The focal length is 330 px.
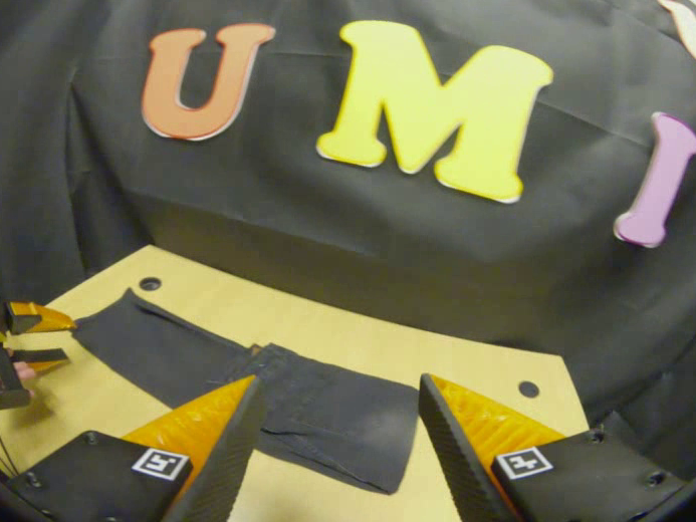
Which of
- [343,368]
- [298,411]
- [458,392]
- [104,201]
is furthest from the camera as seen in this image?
[104,201]

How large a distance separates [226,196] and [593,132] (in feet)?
2.473

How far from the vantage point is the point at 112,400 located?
1.134 ft

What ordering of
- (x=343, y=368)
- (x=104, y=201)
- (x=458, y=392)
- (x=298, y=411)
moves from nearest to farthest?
1. (x=458, y=392)
2. (x=298, y=411)
3. (x=343, y=368)
4. (x=104, y=201)

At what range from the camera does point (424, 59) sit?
17.12 inches

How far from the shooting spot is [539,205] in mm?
502

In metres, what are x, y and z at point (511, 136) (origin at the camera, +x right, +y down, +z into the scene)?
(0.283, -0.240, 0.460)

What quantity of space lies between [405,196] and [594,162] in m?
0.378

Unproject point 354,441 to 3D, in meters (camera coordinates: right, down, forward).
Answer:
(0.010, 0.296, 0.397)

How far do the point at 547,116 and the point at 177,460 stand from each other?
0.640 m

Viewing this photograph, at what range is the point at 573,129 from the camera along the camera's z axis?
0.421m

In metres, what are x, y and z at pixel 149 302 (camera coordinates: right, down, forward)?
(-0.412, 0.102, 0.571)

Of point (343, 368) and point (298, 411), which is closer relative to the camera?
point (298, 411)

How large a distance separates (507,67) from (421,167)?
0.269 m

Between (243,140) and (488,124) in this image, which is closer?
(488,124)

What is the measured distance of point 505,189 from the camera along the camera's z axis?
50.6 centimetres

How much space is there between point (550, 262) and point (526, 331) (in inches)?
7.88

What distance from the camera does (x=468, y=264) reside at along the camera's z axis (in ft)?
1.938

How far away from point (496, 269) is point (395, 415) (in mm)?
359

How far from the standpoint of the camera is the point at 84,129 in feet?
2.036

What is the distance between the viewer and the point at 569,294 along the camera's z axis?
0.564 m

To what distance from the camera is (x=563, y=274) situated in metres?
0.548
